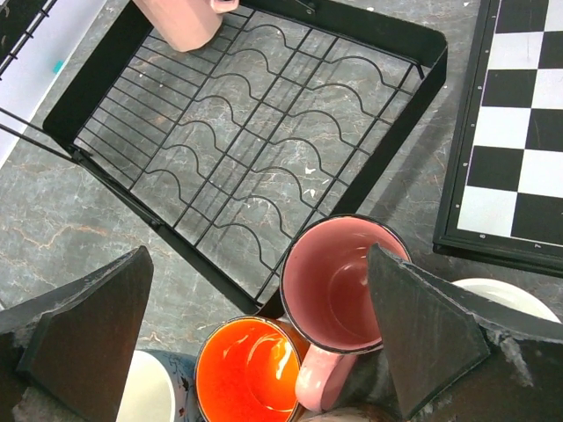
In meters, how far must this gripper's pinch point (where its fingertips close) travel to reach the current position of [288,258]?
0.110

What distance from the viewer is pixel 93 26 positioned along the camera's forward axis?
62.8cm

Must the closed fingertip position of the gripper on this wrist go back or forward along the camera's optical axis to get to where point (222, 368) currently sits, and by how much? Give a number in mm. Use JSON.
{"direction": "forward", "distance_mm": 156}

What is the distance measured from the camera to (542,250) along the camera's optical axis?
27.8 centimetres

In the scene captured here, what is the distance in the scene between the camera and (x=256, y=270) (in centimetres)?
38.9

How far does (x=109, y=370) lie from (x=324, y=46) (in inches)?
15.55

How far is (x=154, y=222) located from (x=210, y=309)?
10.9 centimetres

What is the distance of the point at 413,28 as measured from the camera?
339 millimetres

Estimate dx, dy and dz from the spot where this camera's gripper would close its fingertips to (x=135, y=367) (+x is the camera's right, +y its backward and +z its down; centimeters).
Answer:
(-10.6, -14.2, 10.6)

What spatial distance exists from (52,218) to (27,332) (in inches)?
21.08

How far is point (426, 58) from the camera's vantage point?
14.20 inches

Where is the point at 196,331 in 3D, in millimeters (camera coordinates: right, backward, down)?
(-89, -394, 127)

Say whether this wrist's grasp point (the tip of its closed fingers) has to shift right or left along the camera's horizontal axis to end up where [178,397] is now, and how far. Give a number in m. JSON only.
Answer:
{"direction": "left", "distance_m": 0.067}

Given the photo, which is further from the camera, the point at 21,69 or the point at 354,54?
the point at 21,69

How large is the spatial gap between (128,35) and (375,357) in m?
0.503

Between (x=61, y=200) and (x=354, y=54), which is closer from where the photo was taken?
(x=354, y=54)

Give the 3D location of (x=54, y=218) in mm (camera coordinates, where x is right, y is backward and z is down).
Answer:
(-323, -523, 11)

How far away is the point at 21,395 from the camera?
0.219ft

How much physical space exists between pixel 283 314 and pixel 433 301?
0.251m

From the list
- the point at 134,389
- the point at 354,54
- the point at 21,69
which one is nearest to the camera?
the point at 134,389

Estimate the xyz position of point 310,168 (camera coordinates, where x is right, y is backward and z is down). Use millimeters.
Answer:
(28, -382, -43)

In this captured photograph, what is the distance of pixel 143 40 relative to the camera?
1.733 feet

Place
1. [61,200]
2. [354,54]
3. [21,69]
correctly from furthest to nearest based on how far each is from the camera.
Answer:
1. [21,69]
2. [61,200]
3. [354,54]

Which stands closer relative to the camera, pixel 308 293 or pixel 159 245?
pixel 308 293

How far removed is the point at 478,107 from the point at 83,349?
0.338 metres

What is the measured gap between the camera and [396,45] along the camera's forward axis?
14.63 inches

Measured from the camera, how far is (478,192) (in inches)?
11.99
